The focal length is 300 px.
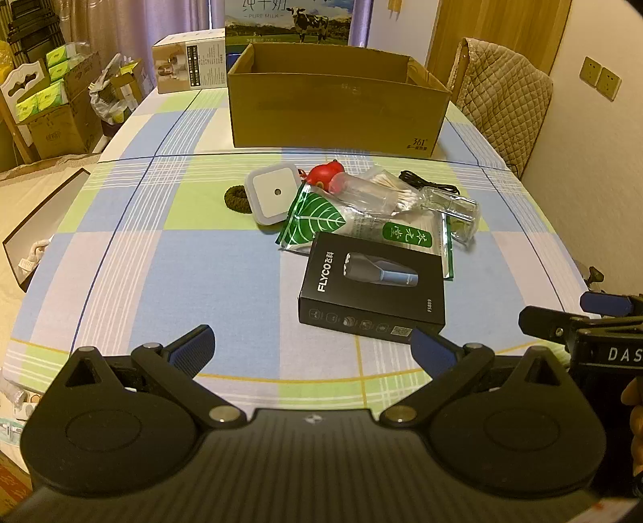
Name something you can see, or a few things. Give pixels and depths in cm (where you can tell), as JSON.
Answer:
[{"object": "dark braided ring", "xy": [237, 197]}, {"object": "black FLYCO shaver box", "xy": [372, 290], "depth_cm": 25.0}, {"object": "white product box", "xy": [191, 64], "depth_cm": 55.1}, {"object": "green-and-white foil pouch", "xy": [322, 221], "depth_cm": 31.3}, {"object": "black cable", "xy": [426, 183]}, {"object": "white square night light", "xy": [271, 193], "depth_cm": 33.0}]

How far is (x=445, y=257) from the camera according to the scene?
318 mm

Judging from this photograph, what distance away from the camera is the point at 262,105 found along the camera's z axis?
15.55 inches

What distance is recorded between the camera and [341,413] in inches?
2.37

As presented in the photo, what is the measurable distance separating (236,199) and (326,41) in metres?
0.450

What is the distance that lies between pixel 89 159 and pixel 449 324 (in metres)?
1.245

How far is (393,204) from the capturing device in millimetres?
365

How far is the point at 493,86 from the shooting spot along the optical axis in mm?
699

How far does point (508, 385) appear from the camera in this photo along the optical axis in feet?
0.204

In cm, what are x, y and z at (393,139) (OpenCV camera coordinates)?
(12.9, -18.7, 45.0)

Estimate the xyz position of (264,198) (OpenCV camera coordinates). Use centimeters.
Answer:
(-5.5, -6.3, 32.7)

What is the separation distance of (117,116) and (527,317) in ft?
4.379

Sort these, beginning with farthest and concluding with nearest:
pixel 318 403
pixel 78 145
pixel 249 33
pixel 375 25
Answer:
pixel 375 25, pixel 78 145, pixel 249 33, pixel 318 403

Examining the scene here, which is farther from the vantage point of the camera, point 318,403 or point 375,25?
point 375,25

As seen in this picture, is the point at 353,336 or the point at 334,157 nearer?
the point at 353,336

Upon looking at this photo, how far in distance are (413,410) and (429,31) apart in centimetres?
99.3

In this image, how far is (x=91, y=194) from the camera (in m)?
0.372

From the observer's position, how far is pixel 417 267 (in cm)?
26.8
